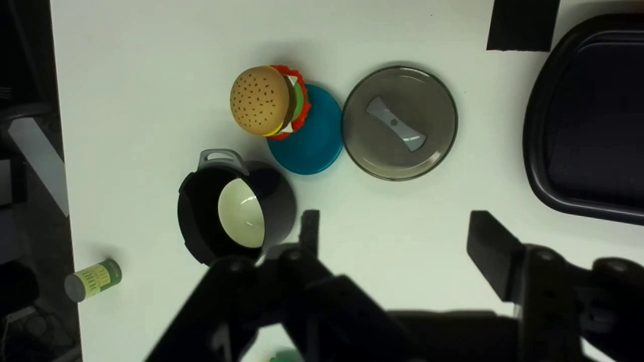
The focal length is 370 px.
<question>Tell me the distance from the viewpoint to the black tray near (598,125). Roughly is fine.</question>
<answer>From where the picture was taken, the black tray near (598,125) is about 12 inches away.</answer>
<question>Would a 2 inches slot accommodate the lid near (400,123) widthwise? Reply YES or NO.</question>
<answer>NO</answer>
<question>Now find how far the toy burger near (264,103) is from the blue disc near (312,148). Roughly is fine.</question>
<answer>The direct distance between the blue disc near (312,148) and the toy burger near (264,103) works out to 3 inches.</answer>
